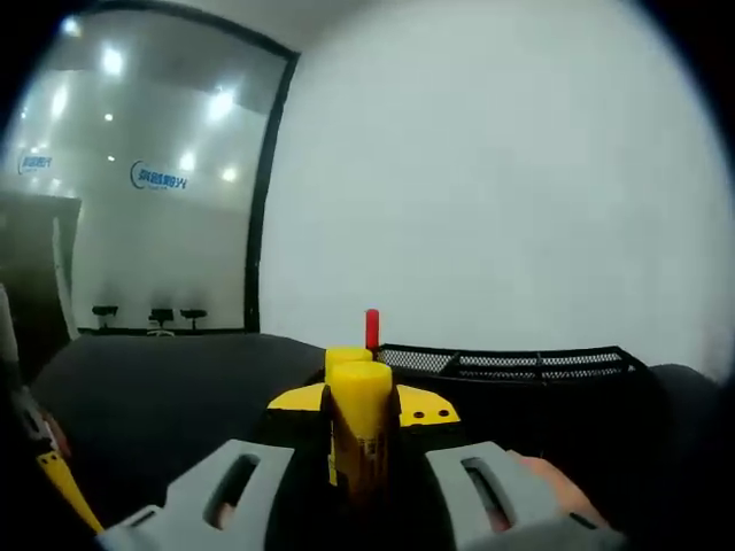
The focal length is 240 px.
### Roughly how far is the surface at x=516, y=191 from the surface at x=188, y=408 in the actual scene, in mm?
Just about 597 millimeters.

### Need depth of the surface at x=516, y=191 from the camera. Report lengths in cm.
I'd estimate 36.1 centimeters.

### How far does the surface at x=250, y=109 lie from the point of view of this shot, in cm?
Maybe 82.9 centimeters.

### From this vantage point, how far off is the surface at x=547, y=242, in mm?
326 millimeters.

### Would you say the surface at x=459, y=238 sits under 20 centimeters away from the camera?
no

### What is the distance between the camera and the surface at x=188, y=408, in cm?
Around 20.1 centimeters.

